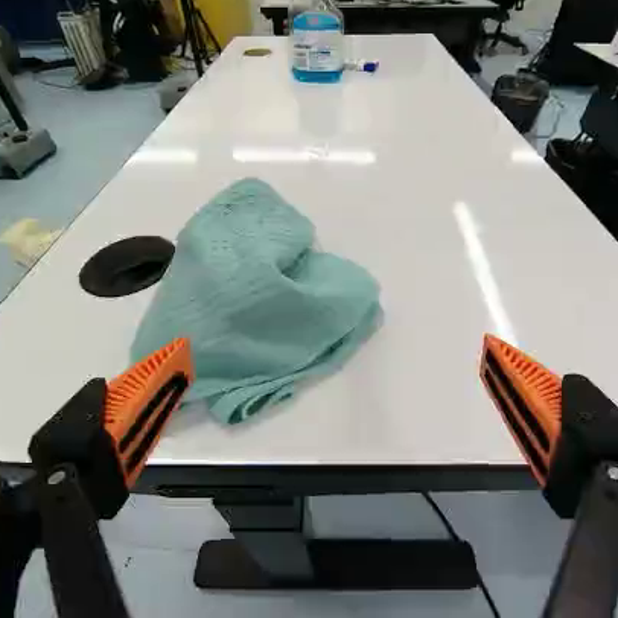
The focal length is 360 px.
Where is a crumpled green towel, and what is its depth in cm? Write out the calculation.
Location: (259, 300)
Edge pixels: (175, 252), (320, 375)
Span in the image = √((320 - 175)² + (375 - 252)²) = 190 px
Physical span ≈ 13.2 cm
Depth = focal length × physical span / span in the image = 360 × 13.2 / 190 = 25.0 cm
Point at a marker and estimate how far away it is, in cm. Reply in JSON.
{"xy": [363, 66], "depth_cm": 82.8}
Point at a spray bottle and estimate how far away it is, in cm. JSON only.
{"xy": [318, 40], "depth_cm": 71.0}
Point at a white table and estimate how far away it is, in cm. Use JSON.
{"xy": [425, 224], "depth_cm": 40.0}
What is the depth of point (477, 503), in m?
0.872
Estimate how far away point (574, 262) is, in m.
0.356
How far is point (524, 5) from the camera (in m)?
3.999
